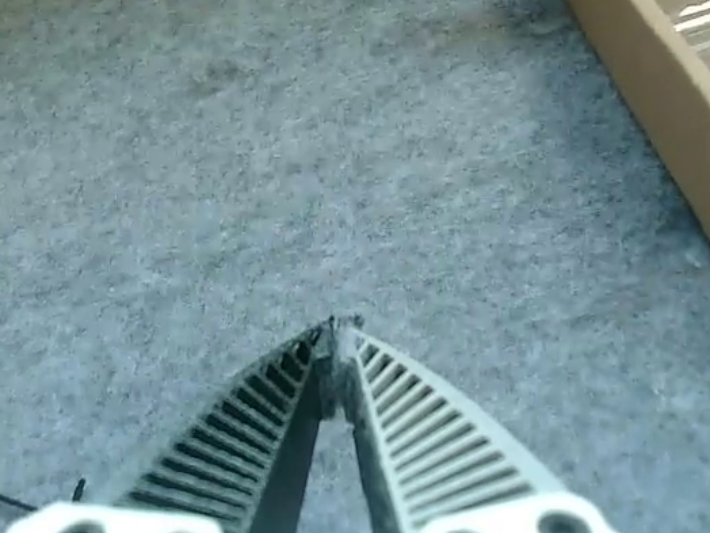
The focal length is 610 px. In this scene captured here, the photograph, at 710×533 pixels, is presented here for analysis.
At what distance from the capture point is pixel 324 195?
22.3 cm

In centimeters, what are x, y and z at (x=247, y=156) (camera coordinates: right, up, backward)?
(-4.3, 4.4, -24.1)

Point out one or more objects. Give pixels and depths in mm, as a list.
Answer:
- box (676,77): 166 mm

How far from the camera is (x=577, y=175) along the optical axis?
201 mm

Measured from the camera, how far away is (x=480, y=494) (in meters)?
0.084

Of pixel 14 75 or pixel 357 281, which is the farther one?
pixel 14 75

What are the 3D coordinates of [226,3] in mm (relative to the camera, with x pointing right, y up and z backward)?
(-62, 127, -292)

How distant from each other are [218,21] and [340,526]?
22.9 cm

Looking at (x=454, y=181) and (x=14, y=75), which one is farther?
(x=14, y=75)

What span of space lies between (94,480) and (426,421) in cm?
13.7

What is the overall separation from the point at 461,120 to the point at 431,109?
1.3 centimetres

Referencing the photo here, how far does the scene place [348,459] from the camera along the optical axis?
0.577ft

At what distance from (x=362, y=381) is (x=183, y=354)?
110mm

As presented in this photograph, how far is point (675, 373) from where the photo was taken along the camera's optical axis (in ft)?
0.544

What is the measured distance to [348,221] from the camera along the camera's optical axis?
214mm

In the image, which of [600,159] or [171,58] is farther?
[171,58]

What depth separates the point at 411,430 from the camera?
3.87 inches

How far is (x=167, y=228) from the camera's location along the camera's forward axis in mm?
234
